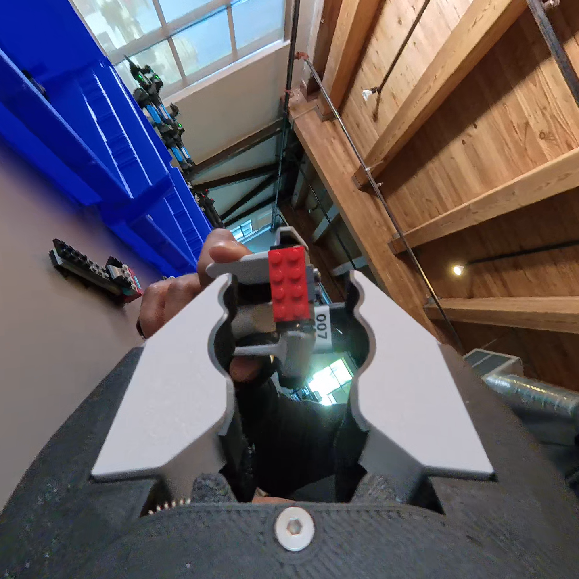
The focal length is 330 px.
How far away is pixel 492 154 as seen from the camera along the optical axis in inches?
122.19

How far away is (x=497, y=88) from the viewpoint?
2780 mm

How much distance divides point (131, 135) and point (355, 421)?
48.6cm

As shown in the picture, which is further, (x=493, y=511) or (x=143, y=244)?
(x=143, y=244)

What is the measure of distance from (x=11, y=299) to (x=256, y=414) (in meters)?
0.256

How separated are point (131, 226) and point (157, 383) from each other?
1.290 ft

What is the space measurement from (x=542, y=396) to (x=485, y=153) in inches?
88.88

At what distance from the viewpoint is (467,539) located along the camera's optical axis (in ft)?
0.151

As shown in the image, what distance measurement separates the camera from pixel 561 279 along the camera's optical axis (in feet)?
9.925

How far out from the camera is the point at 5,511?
0.055 m

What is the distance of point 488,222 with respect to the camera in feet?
11.629

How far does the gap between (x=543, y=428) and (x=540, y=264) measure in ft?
11.995

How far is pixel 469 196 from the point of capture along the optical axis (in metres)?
3.623

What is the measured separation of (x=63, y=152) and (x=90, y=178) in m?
0.034

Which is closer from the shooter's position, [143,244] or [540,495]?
[540,495]

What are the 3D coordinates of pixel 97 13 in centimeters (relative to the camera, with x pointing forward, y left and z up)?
(293.5, 161.3, 230.2)

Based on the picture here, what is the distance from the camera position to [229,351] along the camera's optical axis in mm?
108

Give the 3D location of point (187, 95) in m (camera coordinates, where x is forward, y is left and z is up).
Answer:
(4.179, 1.236, 2.348)

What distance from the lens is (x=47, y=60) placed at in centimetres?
48.4

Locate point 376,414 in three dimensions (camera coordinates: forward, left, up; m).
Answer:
(0.071, -0.020, -0.028)
